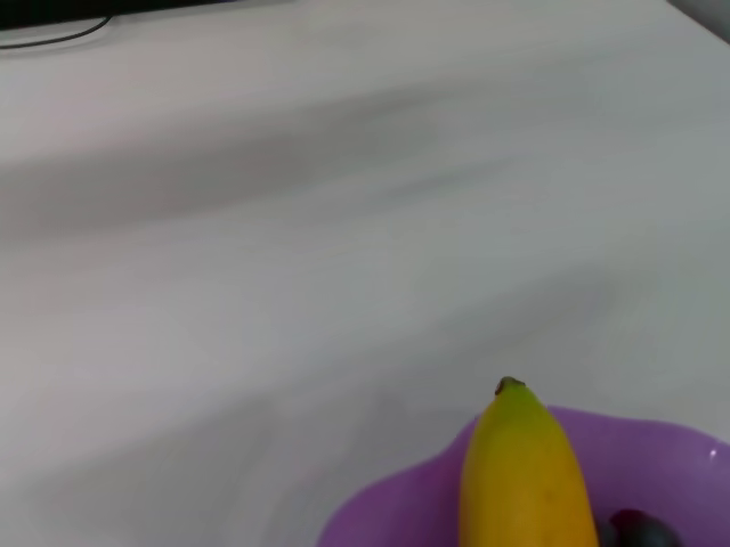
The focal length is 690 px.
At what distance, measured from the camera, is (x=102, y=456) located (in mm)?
276

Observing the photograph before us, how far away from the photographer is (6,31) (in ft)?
1.477

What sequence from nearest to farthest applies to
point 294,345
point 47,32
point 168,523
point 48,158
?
point 168,523
point 294,345
point 48,158
point 47,32

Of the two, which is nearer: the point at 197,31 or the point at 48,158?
the point at 48,158

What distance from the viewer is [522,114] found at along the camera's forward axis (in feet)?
1.486

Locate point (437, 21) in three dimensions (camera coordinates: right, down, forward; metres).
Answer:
(0.048, -0.190, 0.520)

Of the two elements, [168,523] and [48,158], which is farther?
[48,158]

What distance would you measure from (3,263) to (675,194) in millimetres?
369

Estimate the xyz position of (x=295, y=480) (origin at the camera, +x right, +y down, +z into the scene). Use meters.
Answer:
(-0.031, 0.082, 0.278)

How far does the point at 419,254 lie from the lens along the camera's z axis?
0.362 metres

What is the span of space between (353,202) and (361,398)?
12.3 centimetres

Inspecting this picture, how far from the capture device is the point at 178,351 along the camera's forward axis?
310mm

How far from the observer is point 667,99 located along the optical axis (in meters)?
0.484

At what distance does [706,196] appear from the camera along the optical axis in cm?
41.9

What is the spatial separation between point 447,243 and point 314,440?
0.135 meters

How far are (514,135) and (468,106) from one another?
3.8 centimetres

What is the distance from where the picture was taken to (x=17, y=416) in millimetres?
283

